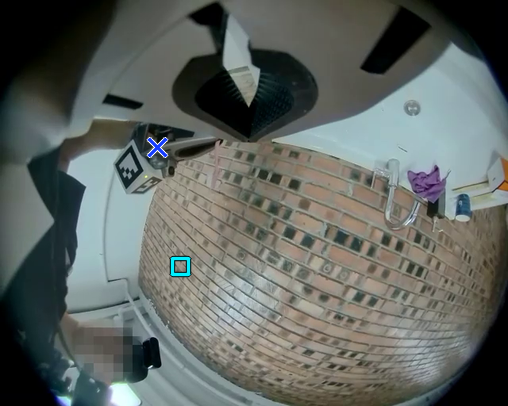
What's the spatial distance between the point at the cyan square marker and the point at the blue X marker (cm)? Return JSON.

{"answer_cm": 74.6}

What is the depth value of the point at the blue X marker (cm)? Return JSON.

{"answer_cm": 15.4}

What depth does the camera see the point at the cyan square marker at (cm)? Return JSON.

{"answer_cm": 62.8}

